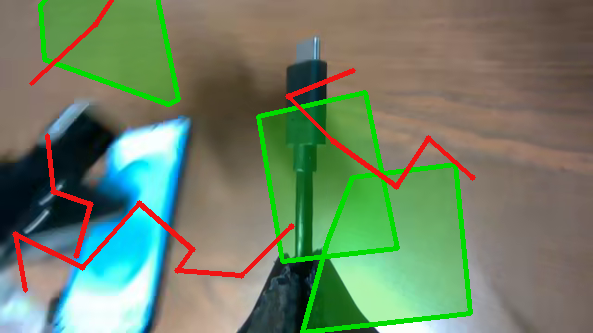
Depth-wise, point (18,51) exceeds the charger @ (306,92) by sixty-four centimetres.
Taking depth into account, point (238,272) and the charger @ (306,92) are thirty-three centimetres apart.
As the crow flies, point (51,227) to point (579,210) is thirty-eight centimetres.
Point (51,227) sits twenty-one centimetres from the camera.
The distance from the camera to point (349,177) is thirty-one centimetres.
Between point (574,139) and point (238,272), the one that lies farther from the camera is point (238,272).
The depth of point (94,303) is twenty centimetres.
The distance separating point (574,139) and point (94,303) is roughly thirty-seven centimetres.
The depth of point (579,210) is twenty-two centimetres.
